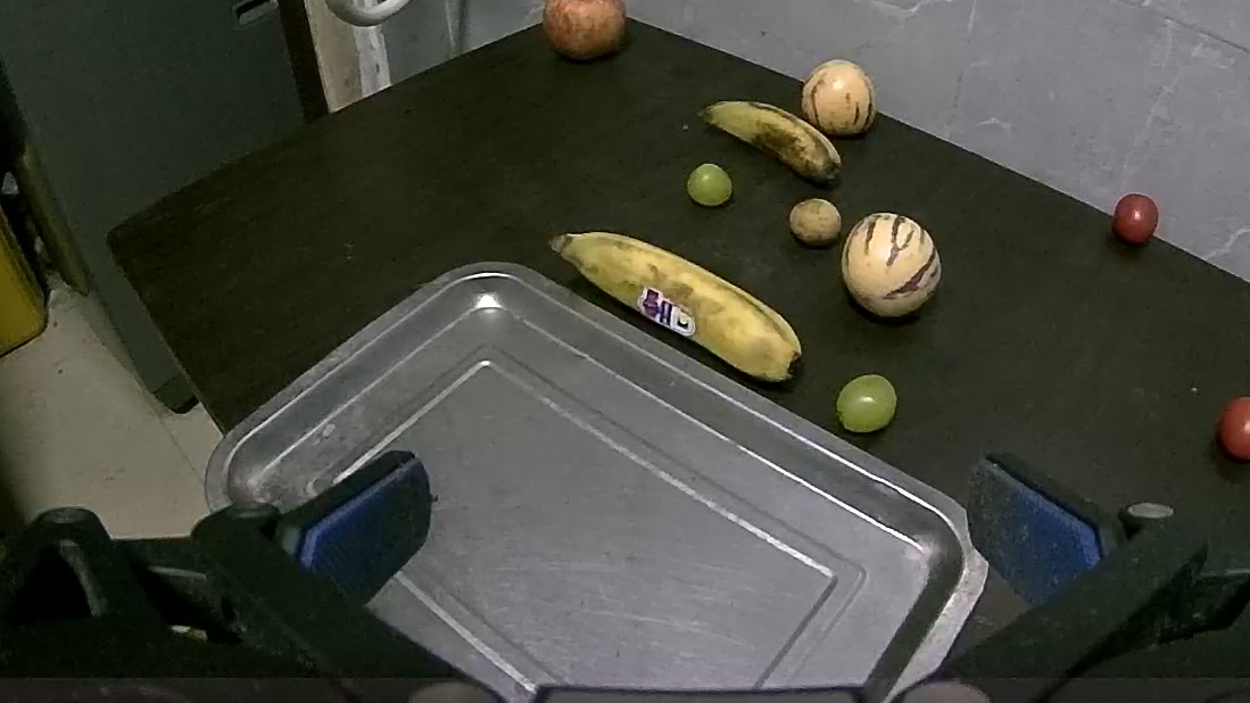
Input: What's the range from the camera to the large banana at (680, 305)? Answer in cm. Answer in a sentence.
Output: The range from the camera to the large banana at (680, 305) is 41.7 cm.
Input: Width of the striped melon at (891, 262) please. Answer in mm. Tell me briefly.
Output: The striped melon at (891, 262) is roughly 52 mm across.
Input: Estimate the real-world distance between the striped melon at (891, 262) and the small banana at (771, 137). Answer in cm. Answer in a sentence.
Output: distance from the striped melon at (891, 262) to the small banana at (771, 137) is roughly 16.4 cm
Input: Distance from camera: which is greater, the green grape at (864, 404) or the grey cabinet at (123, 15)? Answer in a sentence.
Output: Measured from the camera, the farther of the green grape at (864, 404) and the grey cabinet at (123, 15) is the grey cabinet.
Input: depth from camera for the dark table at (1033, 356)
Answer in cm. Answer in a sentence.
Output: Relative to the camera, the dark table at (1033, 356) sits at a depth of 42.8 cm.
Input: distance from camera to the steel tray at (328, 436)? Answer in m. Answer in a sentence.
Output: The steel tray at (328, 436) lies at roughly 0.373 m from the camera.
